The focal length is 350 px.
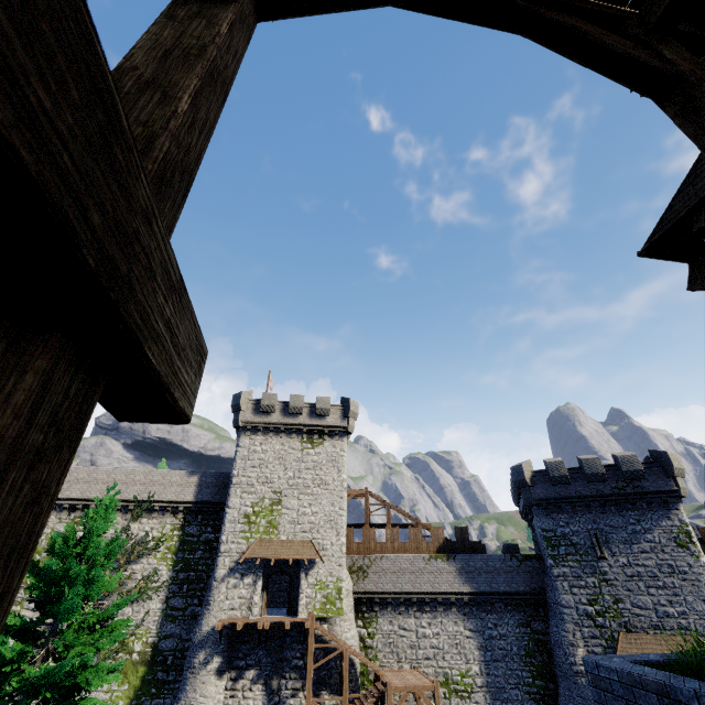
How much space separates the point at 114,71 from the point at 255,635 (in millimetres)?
32185

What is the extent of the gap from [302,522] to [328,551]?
118 inches

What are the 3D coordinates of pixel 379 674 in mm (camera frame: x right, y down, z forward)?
(1759, 20995, 22969)

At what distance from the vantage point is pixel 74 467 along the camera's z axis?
3038cm

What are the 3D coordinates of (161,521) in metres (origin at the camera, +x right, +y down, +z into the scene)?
(-16.13, 14.27, 29.75)

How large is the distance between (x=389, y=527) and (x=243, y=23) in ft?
115

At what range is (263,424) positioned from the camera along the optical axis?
105 ft

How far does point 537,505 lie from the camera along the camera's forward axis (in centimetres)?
2859

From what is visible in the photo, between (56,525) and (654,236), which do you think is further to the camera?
(56,525)

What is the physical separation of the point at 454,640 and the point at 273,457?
19.8 metres

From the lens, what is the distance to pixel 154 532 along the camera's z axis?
96.0 feet

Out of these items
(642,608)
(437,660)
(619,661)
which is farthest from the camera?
(437,660)

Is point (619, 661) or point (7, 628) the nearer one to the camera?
point (619, 661)

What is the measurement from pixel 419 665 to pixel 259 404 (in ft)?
78.2

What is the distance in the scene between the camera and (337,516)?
2938 centimetres

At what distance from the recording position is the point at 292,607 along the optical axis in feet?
86.4

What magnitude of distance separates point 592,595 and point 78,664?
3013cm

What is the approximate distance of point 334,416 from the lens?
1315 inches

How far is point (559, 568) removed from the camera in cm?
2634

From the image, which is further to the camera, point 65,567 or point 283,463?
point 283,463

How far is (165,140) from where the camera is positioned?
1.29 m

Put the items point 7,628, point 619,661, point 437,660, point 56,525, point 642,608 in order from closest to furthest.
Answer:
point 619,661 < point 7,628 < point 642,608 < point 437,660 < point 56,525

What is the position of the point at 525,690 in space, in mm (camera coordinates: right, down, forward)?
(12251, 23841, 24891)
